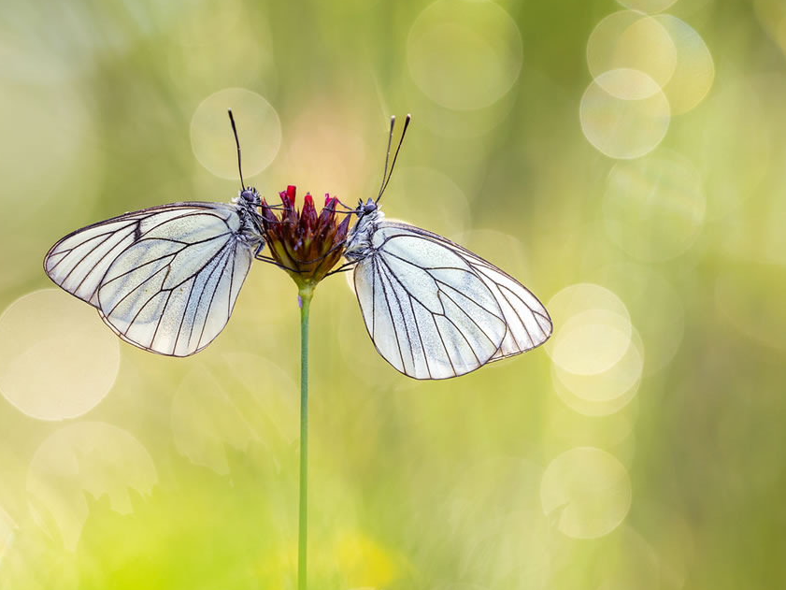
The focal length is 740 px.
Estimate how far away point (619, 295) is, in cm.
16.0
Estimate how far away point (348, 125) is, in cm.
18.6
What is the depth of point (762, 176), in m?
0.165
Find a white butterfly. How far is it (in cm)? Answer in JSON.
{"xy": [435, 297], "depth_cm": 13.2}
